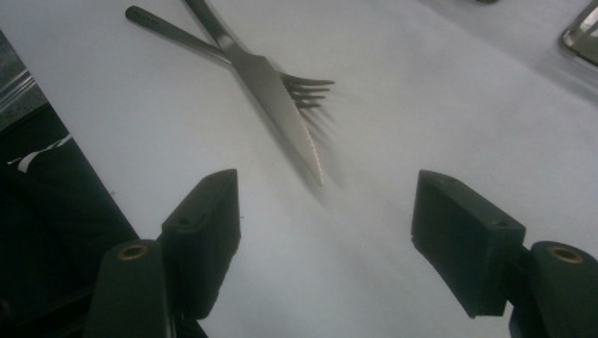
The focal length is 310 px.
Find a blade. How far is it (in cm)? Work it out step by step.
Pixel: (260, 78)
Edges: (271, 117), (292, 101)
Span in pixels = sqrt((292 - 271)**2 + (117 - 101)**2) = 26 px
Actual span ~ 1.6 cm
Distance from the camera = focal length * actual span / span in pixels = 310 * 1.6 / 26 = 19.1 cm
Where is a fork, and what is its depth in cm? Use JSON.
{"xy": [302, 88], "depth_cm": 20.3}
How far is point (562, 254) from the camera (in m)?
0.062
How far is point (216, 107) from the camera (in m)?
0.208
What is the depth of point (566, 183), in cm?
16.4
